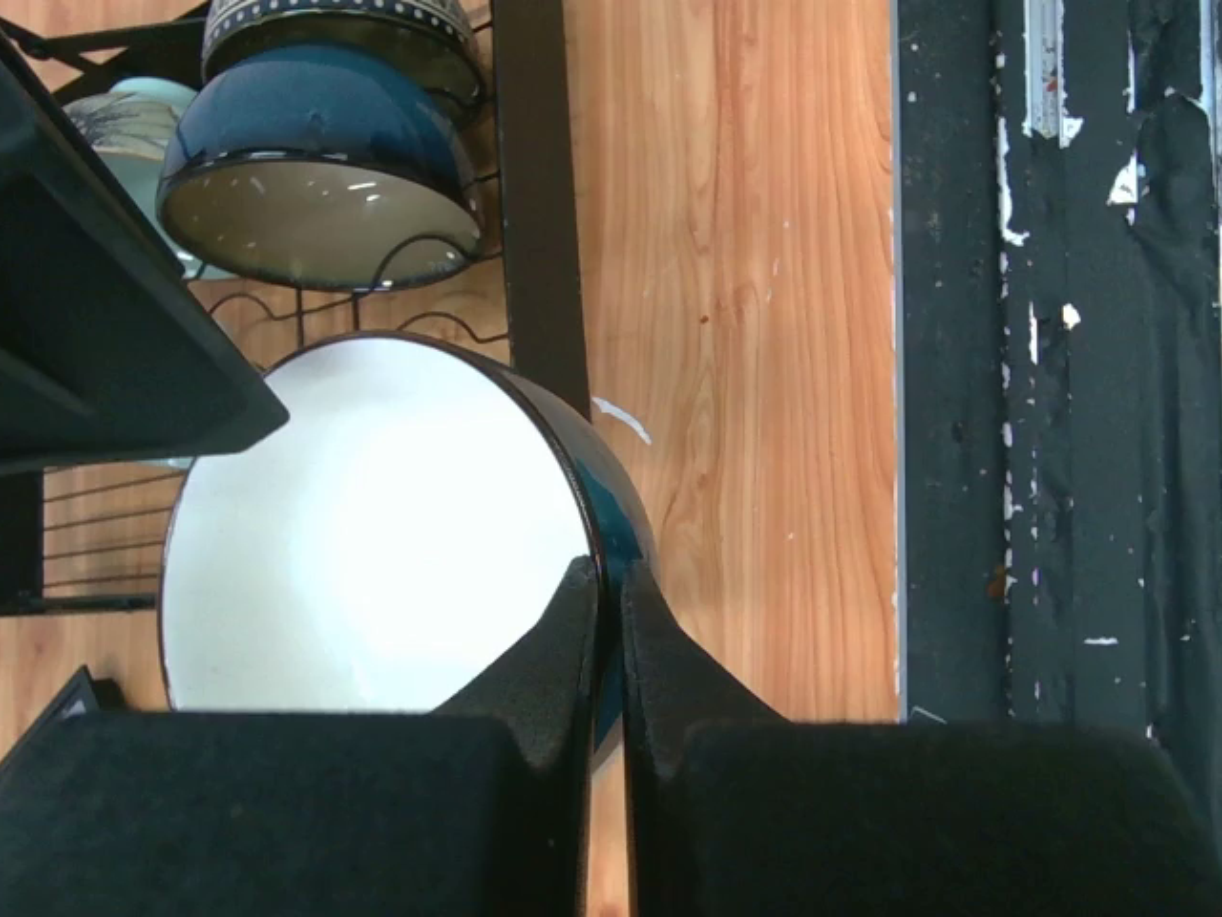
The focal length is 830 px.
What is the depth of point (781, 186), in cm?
31.7
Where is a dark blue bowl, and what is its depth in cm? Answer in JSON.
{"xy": [316, 195], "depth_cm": 35.0}
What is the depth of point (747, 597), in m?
0.316
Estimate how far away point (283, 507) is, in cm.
18.2
